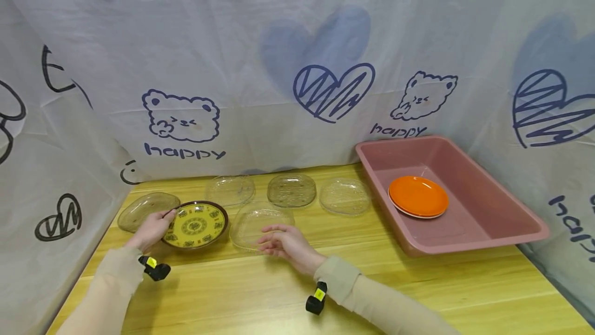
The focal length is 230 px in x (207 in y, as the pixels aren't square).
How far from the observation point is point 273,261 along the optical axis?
54.0 cm

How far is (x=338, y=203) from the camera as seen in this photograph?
0.67 meters

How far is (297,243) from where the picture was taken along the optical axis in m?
0.43

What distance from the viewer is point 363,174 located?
0.75 m

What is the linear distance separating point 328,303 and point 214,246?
11.67 inches

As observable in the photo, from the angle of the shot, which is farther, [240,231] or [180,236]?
[240,231]

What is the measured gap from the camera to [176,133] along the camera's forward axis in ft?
1.97

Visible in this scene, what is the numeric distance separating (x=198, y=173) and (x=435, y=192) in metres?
0.69

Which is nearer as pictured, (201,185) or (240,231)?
(240,231)

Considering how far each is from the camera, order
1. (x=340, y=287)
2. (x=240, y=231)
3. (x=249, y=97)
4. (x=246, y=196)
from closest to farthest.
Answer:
(x=340, y=287) < (x=249, y=97) < (x=240, y=231) < (x=246, y=196)

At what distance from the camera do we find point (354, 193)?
0.69 meters

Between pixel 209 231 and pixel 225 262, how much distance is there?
3.45 inches

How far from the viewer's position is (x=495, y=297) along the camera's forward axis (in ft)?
1.56

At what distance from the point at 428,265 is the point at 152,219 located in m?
0.62

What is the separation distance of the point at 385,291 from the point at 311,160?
1.470ft

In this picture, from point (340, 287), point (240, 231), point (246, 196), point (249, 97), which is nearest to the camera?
point (340, 287)

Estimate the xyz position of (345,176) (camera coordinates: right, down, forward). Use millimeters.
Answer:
(149, 30, 745)

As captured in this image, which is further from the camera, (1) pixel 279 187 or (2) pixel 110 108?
(1) pixel 279 187

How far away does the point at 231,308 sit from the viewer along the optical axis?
1.524 ft

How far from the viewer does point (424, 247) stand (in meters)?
0.47

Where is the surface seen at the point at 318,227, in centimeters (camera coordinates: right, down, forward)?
(5.0, 17.2, 60.7)

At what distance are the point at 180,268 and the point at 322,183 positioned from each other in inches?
17.08

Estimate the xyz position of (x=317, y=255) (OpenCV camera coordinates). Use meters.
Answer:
(0.033, 0.176, 0.421)
